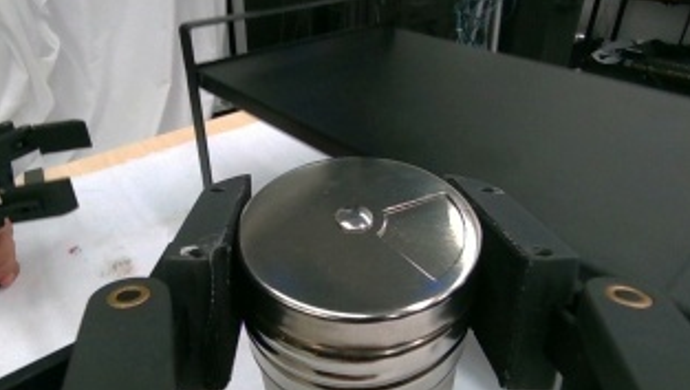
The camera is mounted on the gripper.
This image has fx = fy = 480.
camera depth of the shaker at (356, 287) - 7.3 centimeters
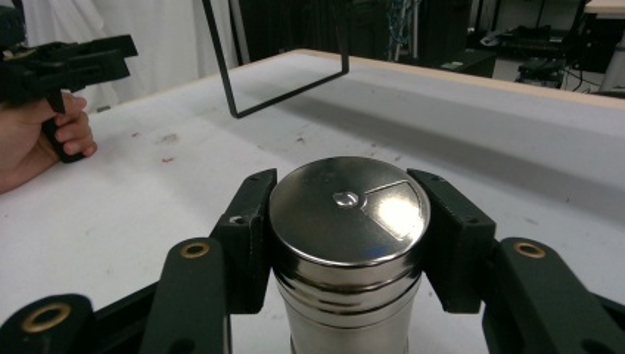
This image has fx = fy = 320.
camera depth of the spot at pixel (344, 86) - 46.0 centimeters
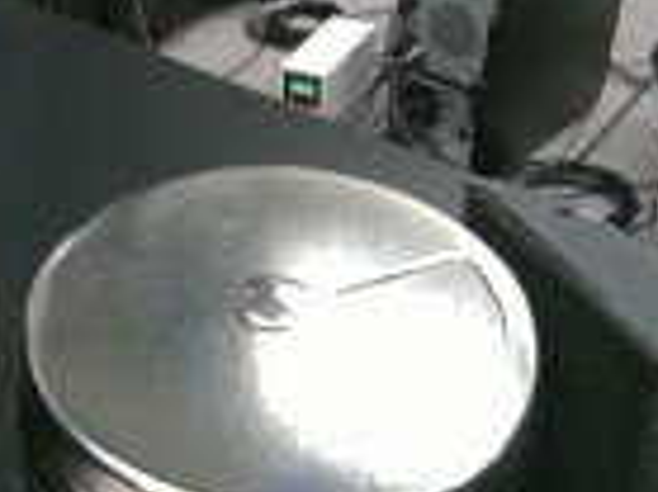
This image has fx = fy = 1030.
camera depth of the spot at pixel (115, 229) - 7.3 centimeters
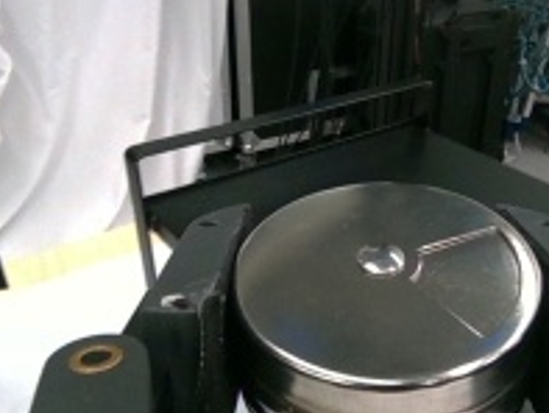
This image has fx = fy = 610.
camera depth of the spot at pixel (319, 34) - 206.5 centimeters
